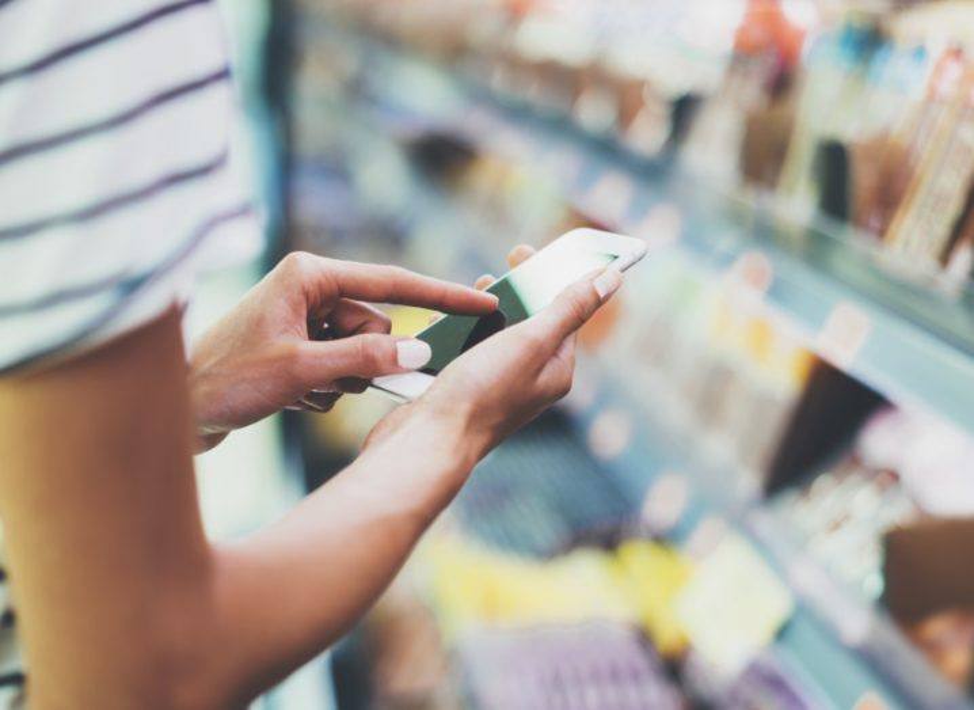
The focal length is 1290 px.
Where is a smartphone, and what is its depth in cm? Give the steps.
Pixel: (516, 300)
Opposite edges: (380, 390), (621, 235)
Size in pixels = √((621 - 380)² + (390 - 235)²) = 287 px
Actual size ≈ 12.6 cm
Distance from the camera = focal length × actual size / size in pixels = 1290 × 12.6 / 287 = 56.6 cm
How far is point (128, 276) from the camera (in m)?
0.373
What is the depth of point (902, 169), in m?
0.700
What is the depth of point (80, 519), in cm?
37.6
